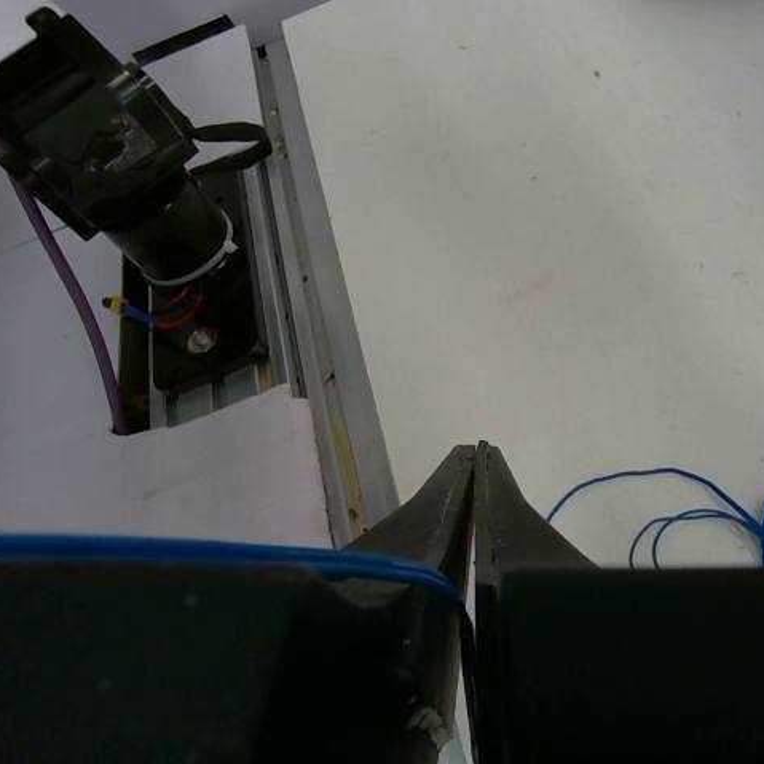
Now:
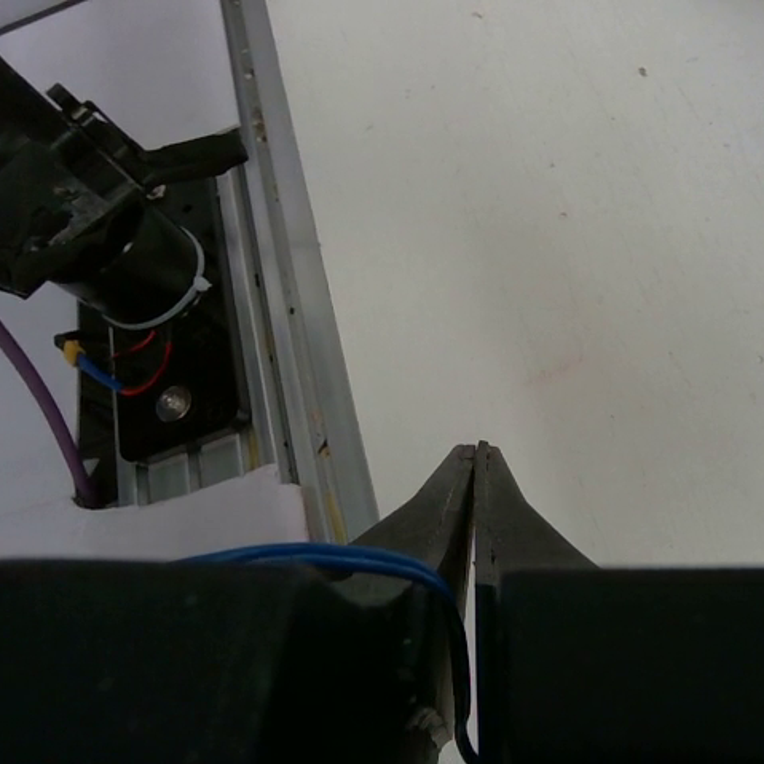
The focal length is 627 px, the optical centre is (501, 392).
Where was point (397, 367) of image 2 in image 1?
[394, 301]
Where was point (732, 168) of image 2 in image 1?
[672, 133]
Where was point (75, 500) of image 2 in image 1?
[113, 430]
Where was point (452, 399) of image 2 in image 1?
[440, 320]
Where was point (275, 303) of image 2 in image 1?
[291, 276]
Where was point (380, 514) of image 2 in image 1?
[378, 412]
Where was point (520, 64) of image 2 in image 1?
[497, 78]
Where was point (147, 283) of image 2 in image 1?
[185, 240]
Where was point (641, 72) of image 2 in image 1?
[596, 74]
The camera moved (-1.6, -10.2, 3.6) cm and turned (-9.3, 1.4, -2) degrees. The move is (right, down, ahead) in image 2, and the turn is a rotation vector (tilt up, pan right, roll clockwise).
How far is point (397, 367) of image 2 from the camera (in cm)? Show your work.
Same point in image 1: (394, 301)
Lens distortion: small
With the camera's turn undone = (394, 301) rotated by (9.3, -1.4, 2) degrees = (379, 189)
Disparity in y = 189 − 367 = -178 px
Pixels from centre = 189 − 392 = -203 px
Depth = (focal length × move down − pixels from centre × move ahead) ÷ disparity = (627 × (-10.2) − (-203) × 3.6) ÷ (-178) = (-6395.4 − (-730.8)) ÷ (-178) = -5664.6 ÷ (-178) = 31.8 cm
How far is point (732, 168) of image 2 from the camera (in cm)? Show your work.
Same point in image 1: (672, 133)
Lens distortion: small
With the camera's turn undone = (672, 133) rotated by (9.3, -1.4, 2) degrees = (681, 13)
Disparity in y = 13 − 168 = -155 px
Pixels from centre = 13 − 392 = -379 px
Depth = (focal length × move down − pixels from centre × move ahead) ÷ disparity = (627 × (-10.2) − (-379) × 3.6) ÷ (-155) = (-6395.4 − (-1364.4)) ÷ (-155) = -5031 ÷ (-155) = 32.5 cm
